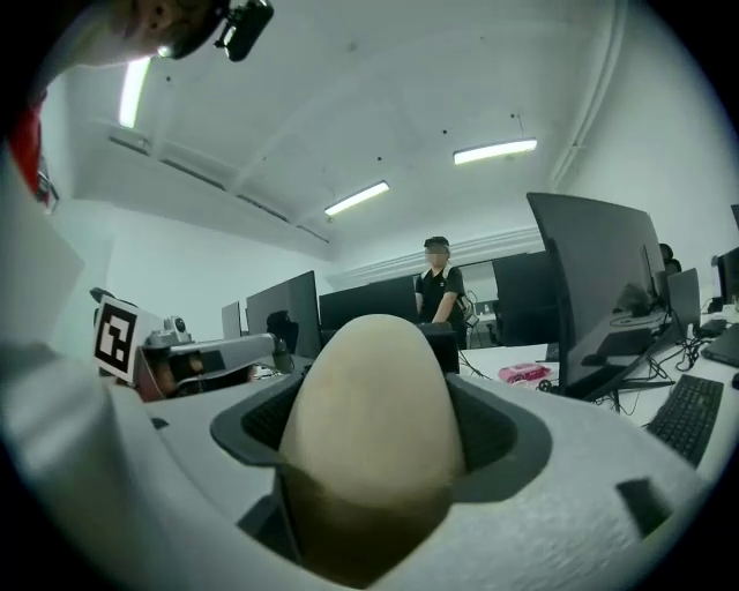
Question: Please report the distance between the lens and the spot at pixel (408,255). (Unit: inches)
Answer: 130.8

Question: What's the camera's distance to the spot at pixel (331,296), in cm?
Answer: 102.5

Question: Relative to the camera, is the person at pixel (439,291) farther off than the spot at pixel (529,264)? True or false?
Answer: True

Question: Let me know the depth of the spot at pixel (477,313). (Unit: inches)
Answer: 113.0

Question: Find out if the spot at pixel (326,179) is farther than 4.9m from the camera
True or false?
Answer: False

